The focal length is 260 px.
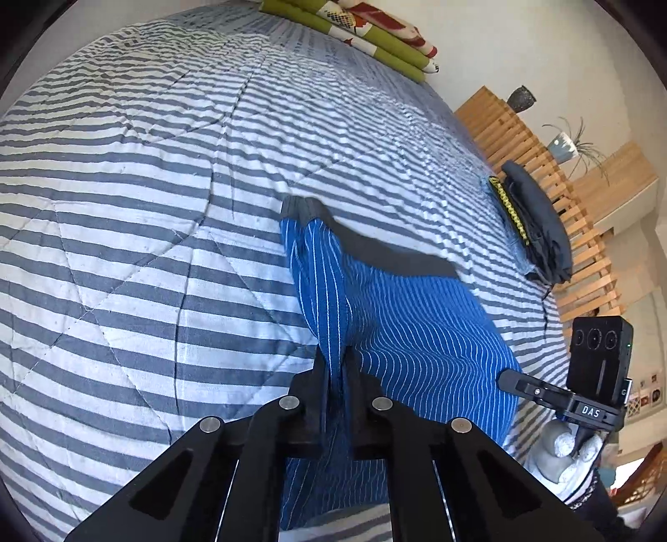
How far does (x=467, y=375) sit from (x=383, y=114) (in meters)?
0.474

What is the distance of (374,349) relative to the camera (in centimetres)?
15.5

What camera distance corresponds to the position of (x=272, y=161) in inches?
8.89

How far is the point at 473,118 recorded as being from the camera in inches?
39.62

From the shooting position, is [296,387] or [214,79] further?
[214,79]

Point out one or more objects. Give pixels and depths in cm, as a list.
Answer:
- grey-striped quilt [146,188]: 15.1 cm

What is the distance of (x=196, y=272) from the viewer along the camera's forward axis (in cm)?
15.4

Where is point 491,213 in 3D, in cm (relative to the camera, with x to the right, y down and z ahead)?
(35.9, -16.4, 49.8)

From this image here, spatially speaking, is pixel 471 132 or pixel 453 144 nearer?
pixel 453 144

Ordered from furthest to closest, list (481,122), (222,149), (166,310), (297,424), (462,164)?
(481,122), (462,164), (222,149), (166,310), (297,424)

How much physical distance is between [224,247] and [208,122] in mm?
155

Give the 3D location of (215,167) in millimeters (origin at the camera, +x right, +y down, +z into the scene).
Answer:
(-103, -101, 189)

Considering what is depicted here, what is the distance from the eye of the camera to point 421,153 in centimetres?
41.0

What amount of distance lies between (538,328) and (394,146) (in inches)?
19.27

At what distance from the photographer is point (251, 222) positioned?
190mm

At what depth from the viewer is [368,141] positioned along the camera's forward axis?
13.24 inches

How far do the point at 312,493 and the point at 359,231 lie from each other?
0.708ft

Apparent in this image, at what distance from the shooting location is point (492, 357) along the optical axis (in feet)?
0.593
